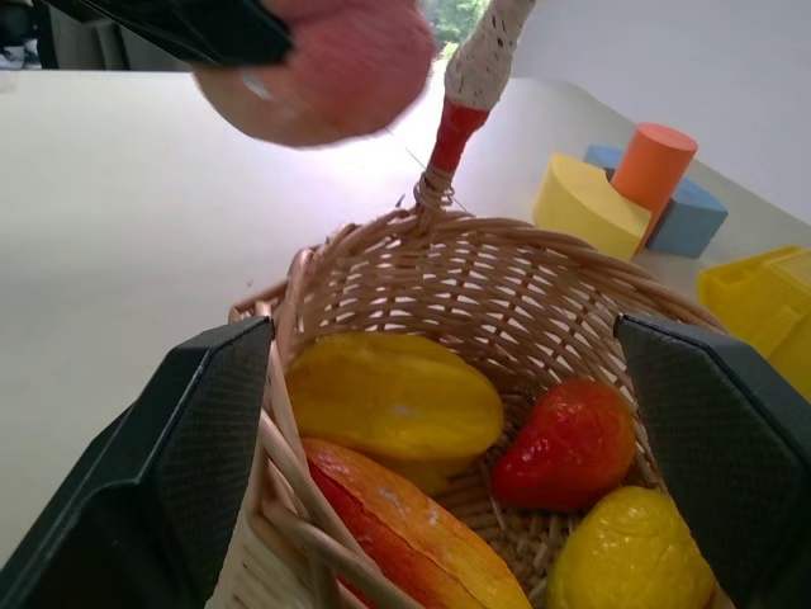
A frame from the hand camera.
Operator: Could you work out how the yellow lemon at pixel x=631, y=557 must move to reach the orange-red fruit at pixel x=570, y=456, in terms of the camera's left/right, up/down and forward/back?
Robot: left 1.1 cm; up 2.6 cm; forward 2.9 cm
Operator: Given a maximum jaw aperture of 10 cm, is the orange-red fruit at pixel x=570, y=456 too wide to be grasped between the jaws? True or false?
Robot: false
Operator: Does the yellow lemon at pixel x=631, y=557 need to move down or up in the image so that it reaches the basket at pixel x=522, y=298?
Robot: up
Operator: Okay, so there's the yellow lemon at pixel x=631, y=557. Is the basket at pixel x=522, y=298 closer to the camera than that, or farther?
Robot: farther
